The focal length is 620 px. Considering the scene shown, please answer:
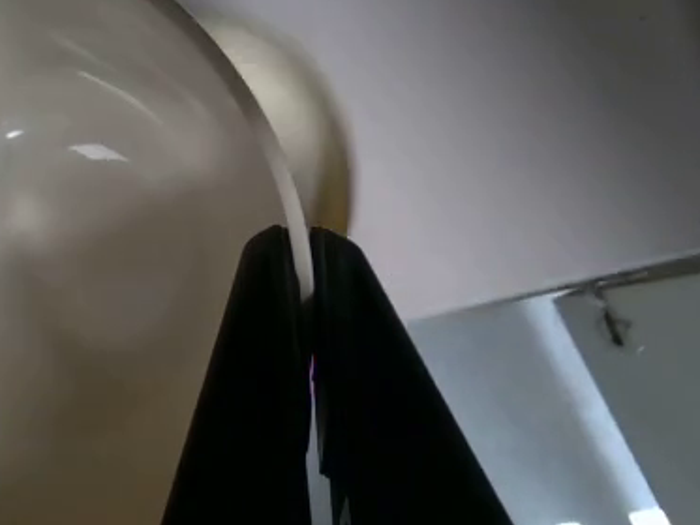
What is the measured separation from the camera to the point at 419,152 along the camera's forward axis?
238 millimetres

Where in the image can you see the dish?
(293, 102)

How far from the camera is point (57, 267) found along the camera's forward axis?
0.593ft

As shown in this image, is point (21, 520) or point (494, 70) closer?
point (21, 520)

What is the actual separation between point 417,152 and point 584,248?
2.63 inches

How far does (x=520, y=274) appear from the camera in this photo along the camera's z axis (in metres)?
0.23

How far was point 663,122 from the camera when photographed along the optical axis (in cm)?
22.8

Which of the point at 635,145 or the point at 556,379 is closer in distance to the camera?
the point at 635,145

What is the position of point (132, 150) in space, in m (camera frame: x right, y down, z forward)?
(-0.064, -0.033, 0.173)

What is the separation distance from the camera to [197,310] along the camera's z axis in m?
0.18

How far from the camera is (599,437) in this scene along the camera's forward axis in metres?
0.59

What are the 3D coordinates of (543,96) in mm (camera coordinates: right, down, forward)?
(68, -60, 233)

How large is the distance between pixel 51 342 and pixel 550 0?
0.693ft

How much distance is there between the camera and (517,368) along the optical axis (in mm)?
595

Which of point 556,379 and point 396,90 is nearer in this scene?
point 396,90

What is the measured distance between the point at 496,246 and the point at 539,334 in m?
0.39

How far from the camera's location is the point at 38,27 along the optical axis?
147 millimetres

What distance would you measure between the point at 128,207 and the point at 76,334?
0.04m
